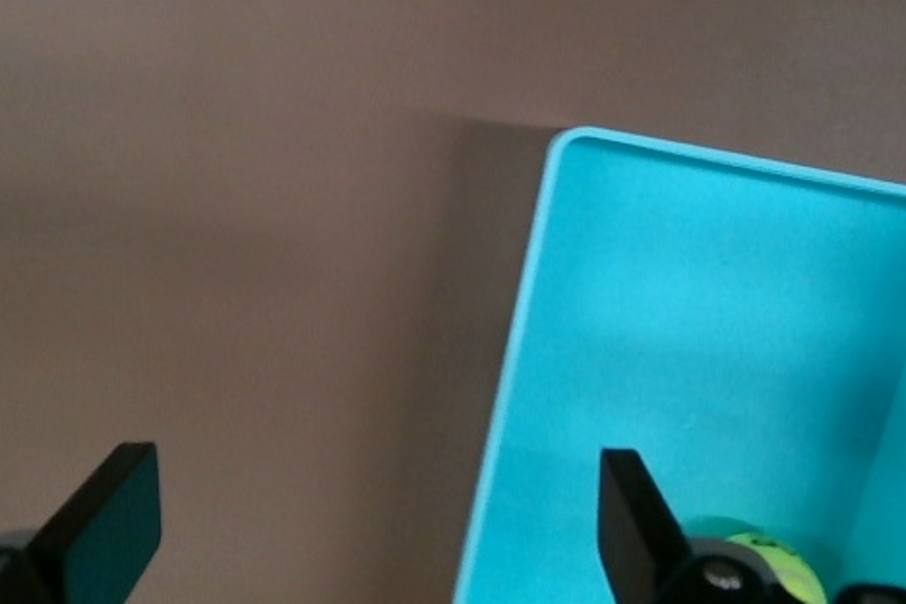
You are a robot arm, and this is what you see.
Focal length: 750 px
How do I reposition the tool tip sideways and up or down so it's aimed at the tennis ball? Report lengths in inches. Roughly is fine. right by 8 inches; down by 7 inches
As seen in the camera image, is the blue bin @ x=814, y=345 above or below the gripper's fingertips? above
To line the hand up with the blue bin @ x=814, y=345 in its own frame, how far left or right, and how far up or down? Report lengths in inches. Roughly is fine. right by 9 inches; down by 2 inches
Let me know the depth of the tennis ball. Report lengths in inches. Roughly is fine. about 16 inches
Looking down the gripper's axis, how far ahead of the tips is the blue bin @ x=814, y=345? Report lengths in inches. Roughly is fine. about 9 inches
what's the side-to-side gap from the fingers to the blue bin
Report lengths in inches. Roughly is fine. right by 9 inches
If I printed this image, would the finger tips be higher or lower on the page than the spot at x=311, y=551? higher
